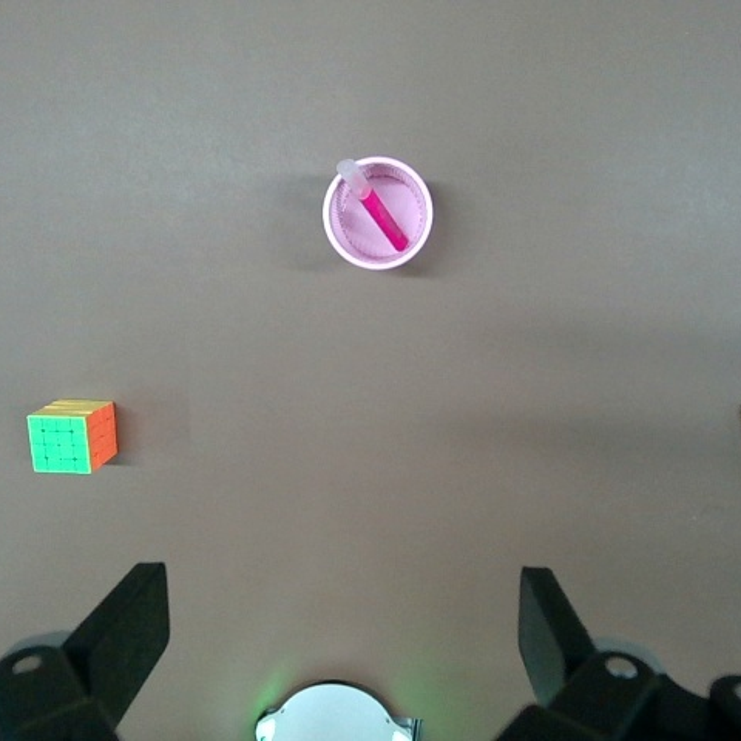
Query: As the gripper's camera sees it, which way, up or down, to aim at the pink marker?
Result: up
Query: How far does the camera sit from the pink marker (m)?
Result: approximately 0.470 m
